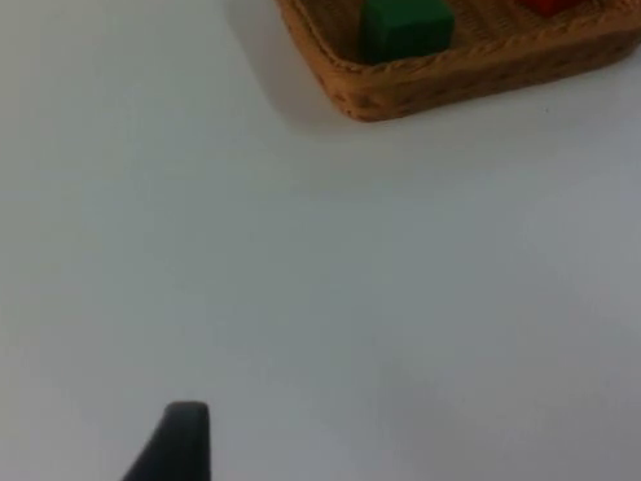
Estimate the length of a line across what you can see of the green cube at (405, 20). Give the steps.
Physical size: about 6.4 cm
Edge pixels: (361, 27), (452, 14)
Size in pixels = sqrt((452 - 361)^2 + (27 - 14)^2) = 92 px
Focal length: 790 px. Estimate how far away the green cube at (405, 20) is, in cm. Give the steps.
Depth = focal length * physical size / size in pixels = 790 * 6.4 / 92 = 55.0 cm
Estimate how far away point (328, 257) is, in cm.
49.7
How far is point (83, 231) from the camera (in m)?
0.515
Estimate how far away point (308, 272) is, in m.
0.490
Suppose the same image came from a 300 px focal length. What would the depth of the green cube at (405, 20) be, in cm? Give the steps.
Depth = focal length * physical size / size in pixels = 300 * 6.4 / 92 = 20.9 cm
